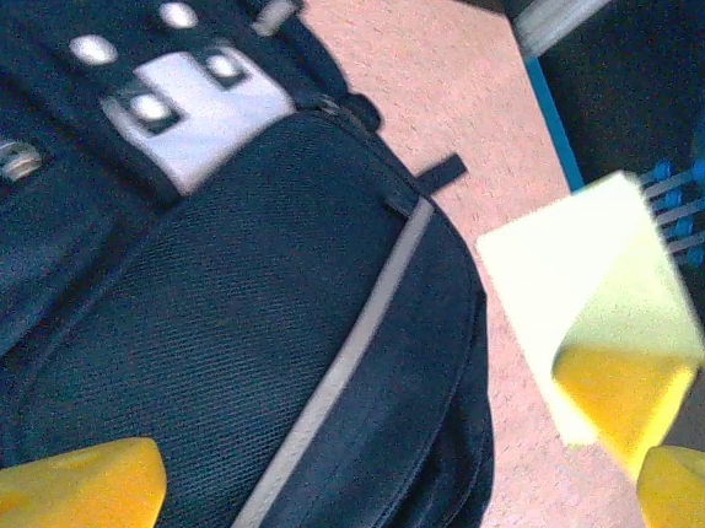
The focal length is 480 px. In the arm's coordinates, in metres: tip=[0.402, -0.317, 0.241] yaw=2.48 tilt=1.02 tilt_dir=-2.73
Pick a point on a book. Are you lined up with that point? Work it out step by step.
Book: at (577, 283)
Going straight down, the gripper lands at: (203, 473)
Gap right in the image ≈ 0.079 m
Gap up in the image ≈ 0.061 m
Image right, in the arm's axes = (cos(yaw), sin(yaw)) = (cos(2.48), sin(2.48)) = (-0.789, 0.614)
Image up, in the arm's axes = (-sin(yaw), cos(yaw)) = (-0.614, -0.789)
Move = gap right × image right + gap up × image up = 0.079 × (-0.789, 0.614) + 0.061 × (-0.614, -0.789) = (-0.100, 0.000) m
Goal = tip + move = (0.402, -0.317) + (-0.100, 0.000) = (0.302, -0.317) m
Length of the move = √((-0.100)² + 0.000²) = 0.100 m
Lined up (within 0.02 m)? 0.100 ≥ 0.02, so no
